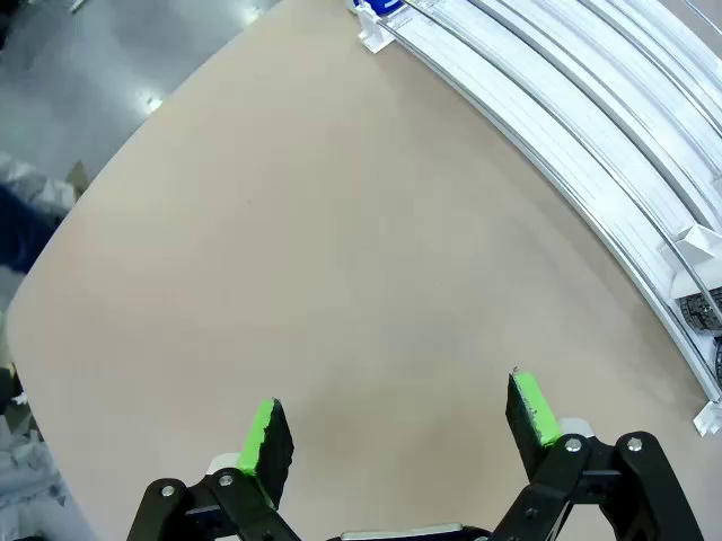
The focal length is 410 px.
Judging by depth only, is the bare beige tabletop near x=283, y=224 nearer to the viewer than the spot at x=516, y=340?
nope
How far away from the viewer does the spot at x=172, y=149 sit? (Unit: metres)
Estimated at 0.300 metres.
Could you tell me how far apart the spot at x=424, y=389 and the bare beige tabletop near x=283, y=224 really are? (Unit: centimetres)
About 14.1 centimetres.
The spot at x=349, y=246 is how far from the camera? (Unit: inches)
10.2 inches or so.
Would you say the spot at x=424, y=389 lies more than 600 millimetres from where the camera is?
nope
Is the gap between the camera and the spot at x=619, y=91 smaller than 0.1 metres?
nope
